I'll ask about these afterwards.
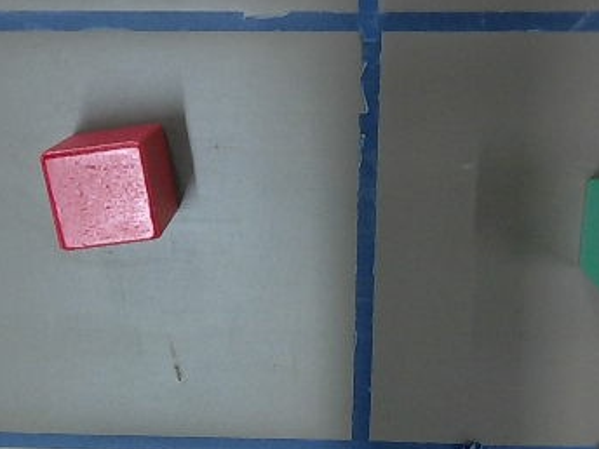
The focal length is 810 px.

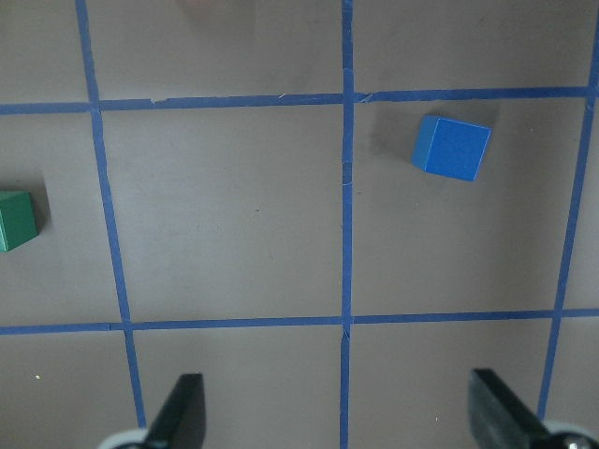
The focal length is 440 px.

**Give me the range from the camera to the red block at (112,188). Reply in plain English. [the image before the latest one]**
It's 37.3 cm away.

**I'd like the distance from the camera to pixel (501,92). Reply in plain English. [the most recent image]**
Close to 42.0 cm.

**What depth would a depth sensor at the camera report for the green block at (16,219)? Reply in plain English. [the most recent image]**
Its depth is about 42.3 cm.

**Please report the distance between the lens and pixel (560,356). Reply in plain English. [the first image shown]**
The depth is 44.8 cm.

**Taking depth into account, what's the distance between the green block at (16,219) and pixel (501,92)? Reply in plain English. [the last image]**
Somewhere around 48.7 cm.

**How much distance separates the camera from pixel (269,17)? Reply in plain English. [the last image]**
40.0 cm.

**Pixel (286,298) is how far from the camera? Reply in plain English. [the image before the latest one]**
I'd estimate 44.3 cm.

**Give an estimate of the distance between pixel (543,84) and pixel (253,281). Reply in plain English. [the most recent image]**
That's roughly 35.1 cm.

